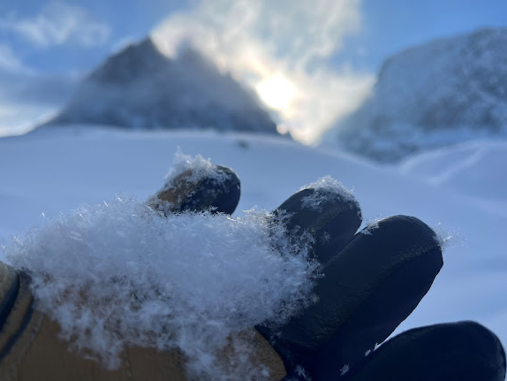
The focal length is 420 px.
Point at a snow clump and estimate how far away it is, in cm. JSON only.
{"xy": [166, 283], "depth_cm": 13.7}
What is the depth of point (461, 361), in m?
0.136
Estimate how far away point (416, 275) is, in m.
0.138
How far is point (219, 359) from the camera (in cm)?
13.7
